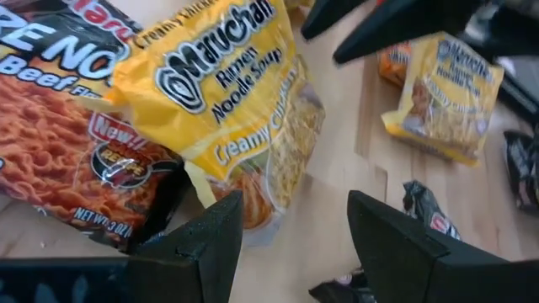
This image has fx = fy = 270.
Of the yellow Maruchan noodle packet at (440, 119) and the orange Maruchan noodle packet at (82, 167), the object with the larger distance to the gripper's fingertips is the yellow Maruchan noodle packet.
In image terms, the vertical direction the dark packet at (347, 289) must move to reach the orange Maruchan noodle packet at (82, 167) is up.
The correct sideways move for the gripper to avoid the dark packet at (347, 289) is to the left.
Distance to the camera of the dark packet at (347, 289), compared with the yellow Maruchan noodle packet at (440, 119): closer.
